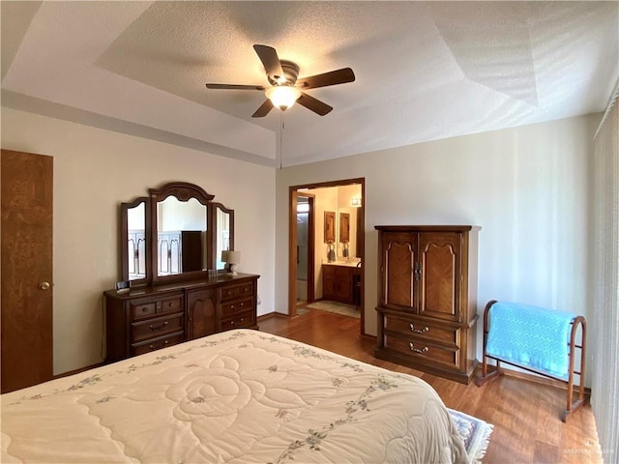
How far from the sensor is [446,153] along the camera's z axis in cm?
324

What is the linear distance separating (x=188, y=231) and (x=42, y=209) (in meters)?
1.45

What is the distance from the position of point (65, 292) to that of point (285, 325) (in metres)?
2.68

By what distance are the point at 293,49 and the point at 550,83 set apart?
5.96 feet

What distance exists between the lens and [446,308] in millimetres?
2805

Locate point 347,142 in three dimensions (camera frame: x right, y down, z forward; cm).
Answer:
(48, -113, 363)

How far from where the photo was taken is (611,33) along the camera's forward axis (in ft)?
4.88

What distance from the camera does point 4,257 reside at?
7.36ft

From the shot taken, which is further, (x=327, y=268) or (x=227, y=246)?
(x=327, y=268)

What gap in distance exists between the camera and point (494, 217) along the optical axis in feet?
9.72

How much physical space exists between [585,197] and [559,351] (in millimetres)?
1340

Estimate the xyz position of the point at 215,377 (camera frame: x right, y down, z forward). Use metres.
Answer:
(-0.44, 0.68, 1.35)

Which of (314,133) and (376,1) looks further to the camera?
(314,133)

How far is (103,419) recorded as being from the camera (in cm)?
104

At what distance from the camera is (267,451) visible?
90 cm

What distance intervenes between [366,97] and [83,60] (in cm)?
230

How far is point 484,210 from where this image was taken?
303cm

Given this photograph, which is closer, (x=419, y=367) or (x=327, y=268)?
(x=419, y=367)

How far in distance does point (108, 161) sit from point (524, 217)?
4.26m

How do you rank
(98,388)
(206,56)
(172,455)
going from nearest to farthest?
(172,455) → (98,388) → (206,56)

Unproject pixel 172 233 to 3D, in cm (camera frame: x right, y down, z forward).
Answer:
(-167, 2, 353)

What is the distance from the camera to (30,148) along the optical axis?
8.48 ft

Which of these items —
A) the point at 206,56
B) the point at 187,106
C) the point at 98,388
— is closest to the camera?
the point at 98,388
